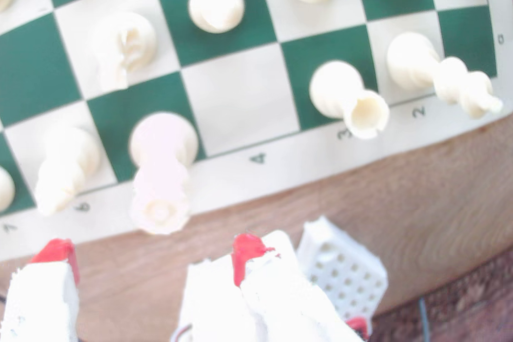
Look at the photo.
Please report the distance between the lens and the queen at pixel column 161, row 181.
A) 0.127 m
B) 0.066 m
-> A
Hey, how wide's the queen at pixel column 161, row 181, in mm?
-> 17 mm
